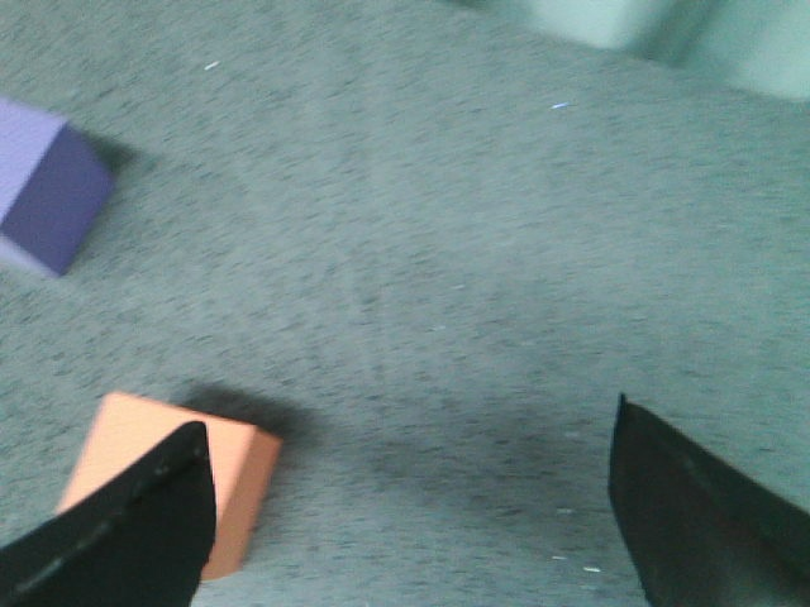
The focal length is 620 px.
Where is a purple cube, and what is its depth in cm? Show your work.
Pixel: (55, 182)
Endpoints: (56, 115), (56, 275)
Span in the image = 275 - 115 = 160 px
True span ≈ 8.2 cm
Distance = focal length · true span / span in the image = 620 · 8.2 / 160 = 31.8 cm
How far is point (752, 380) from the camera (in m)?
0.322
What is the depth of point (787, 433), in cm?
31.3
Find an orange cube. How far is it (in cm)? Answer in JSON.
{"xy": [130, 423], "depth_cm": 24.8}
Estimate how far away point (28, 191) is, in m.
0.281
